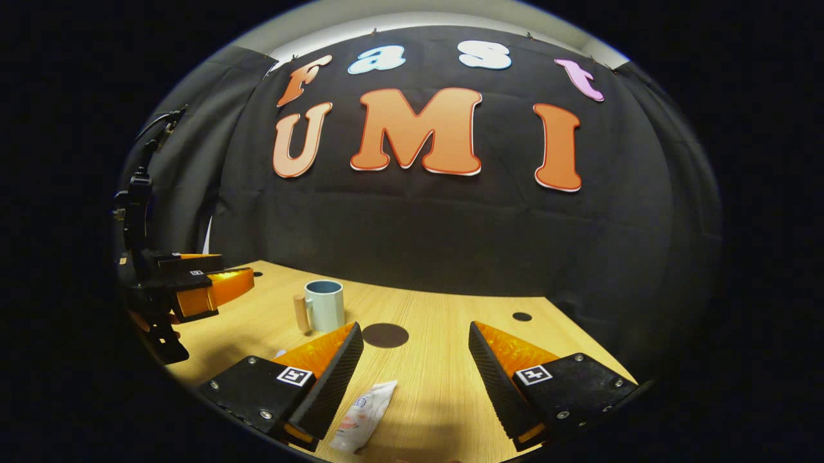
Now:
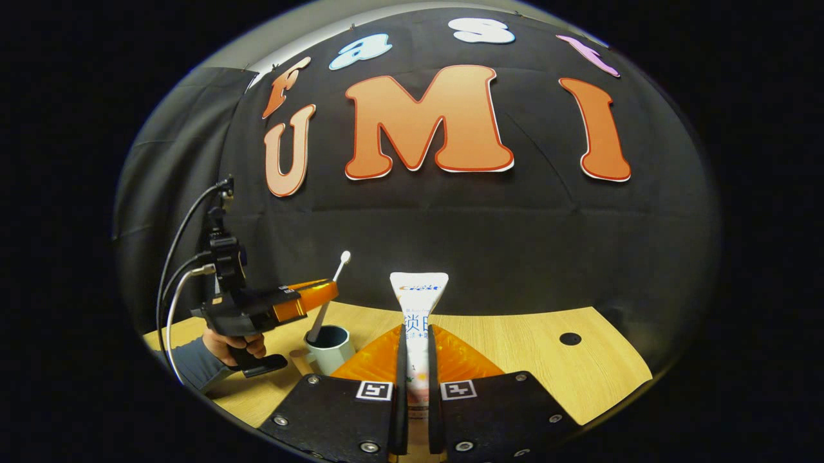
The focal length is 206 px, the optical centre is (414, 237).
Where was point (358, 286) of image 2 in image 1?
[345, 260]
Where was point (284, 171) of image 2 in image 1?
[293, 155]
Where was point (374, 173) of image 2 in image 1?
[373, 167]
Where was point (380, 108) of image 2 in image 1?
[387, 116]
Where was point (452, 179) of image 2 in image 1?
[433, 177]
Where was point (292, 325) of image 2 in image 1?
[281, 289]
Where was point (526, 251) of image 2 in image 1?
[485, 239]
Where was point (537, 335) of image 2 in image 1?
[493, 312]
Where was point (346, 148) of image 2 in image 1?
[354, 144]
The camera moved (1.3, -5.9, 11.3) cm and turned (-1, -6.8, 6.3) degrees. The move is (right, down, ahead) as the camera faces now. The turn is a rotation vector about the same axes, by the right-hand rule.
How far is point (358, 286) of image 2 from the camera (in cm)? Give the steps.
Match in image 1: (345, 260)
Lens distortion: too large to triangulate
Depth ≈ 51.9 cm
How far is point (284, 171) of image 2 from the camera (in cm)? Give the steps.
Match in image 1: (293, 155)
Lens distortion: too large to triangulate
Depth ≈ 52.1 cm
